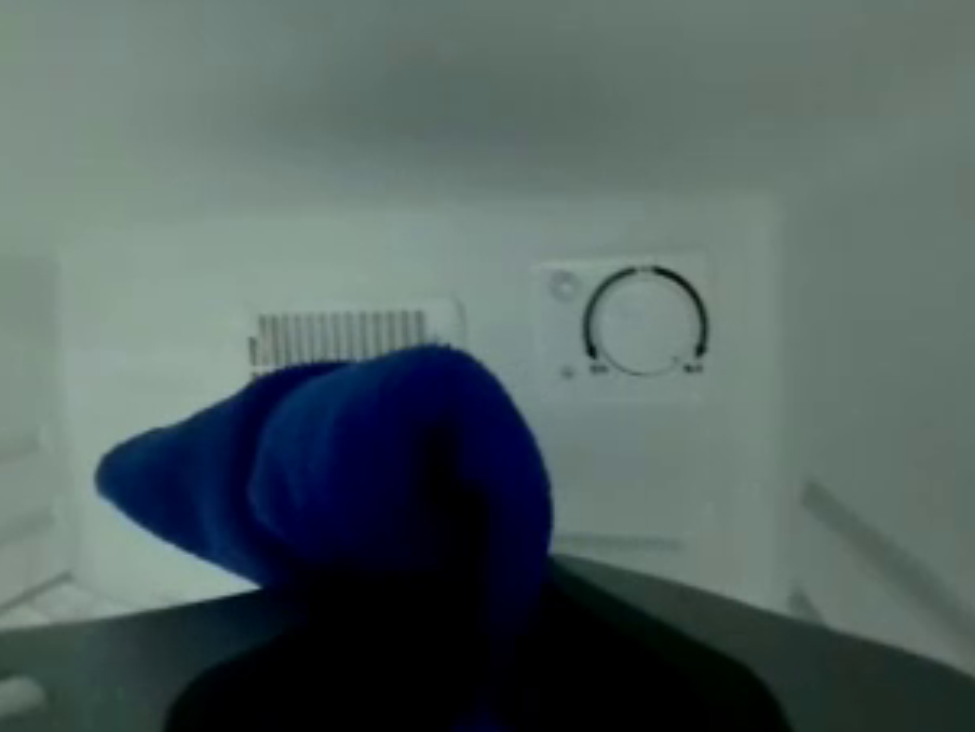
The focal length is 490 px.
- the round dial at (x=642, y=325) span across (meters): 0.043
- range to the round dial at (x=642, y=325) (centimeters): 17.3
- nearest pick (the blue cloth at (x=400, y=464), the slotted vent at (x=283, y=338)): blue cloth
